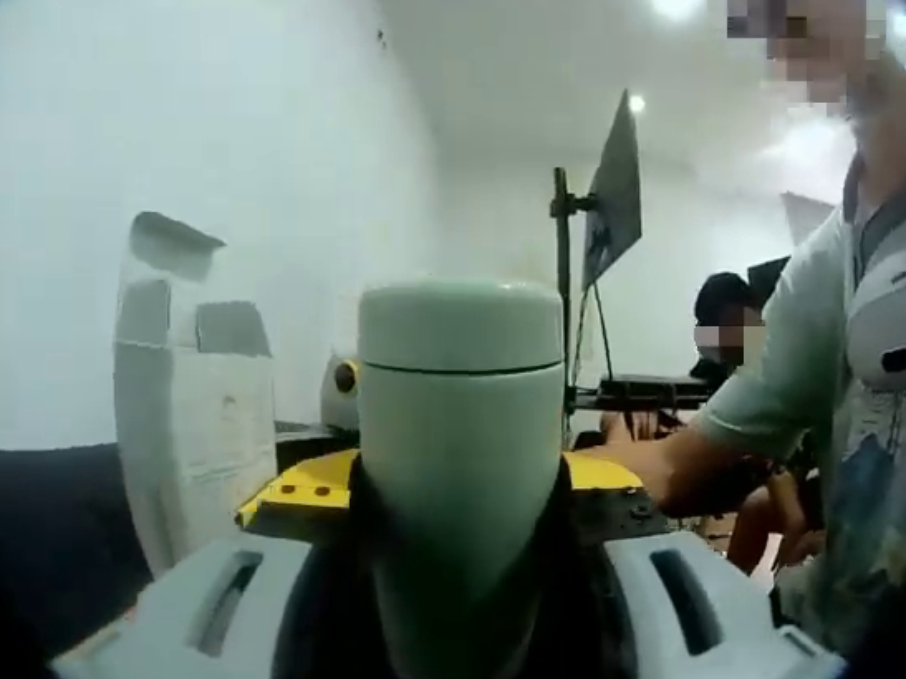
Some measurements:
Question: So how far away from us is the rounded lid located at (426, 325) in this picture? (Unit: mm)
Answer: approx. 73 millimetres

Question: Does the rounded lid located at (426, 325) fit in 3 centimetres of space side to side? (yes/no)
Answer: yes

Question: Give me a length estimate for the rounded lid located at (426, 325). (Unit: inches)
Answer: approx. 2 inches

